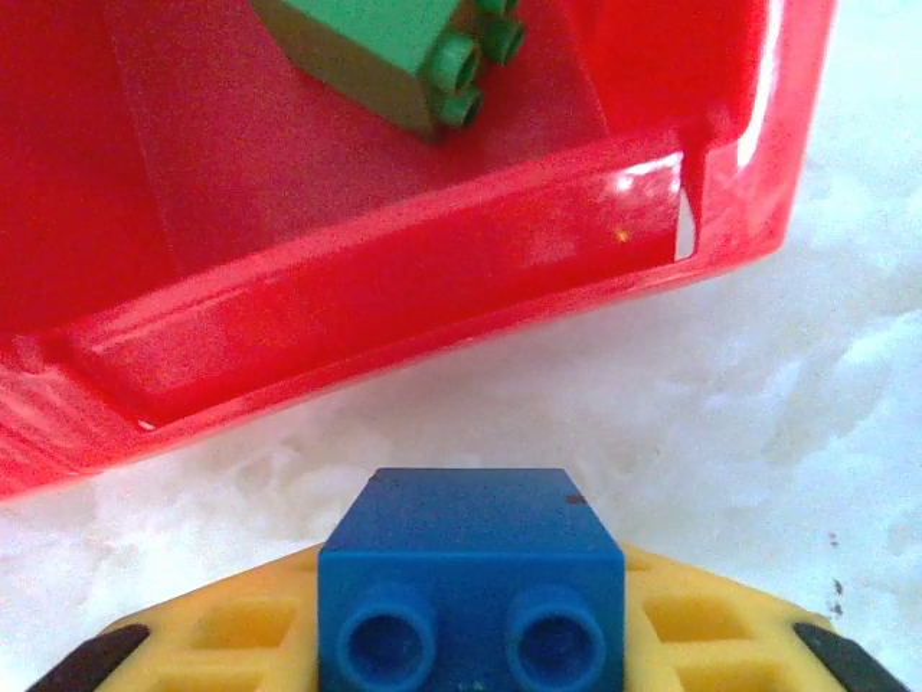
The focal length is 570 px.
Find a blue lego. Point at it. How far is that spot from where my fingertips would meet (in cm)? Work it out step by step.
Where the fingertips would meet: pixel (465, 566), depth ≈ 9.3 cm
Blue lego: pixel (468, 580), depth ≈ 6.4 cm
Forward = object depth - fingertip depth = 6.4 - 9.3 = -2.9 cm
Right of the fingertips ≈ 0.0 cm
Down from the fingertips ≈ -1.0 cm
Straight-line distance = √(forward² + right² + down²) = √((-2.9)² + 0.0² + (-1.0)²) = 3.1 cm
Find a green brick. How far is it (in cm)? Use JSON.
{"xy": [408, 58], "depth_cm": 9.0}
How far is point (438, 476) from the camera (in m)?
0.104
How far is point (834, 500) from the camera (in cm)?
11.5
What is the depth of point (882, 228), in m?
0.116
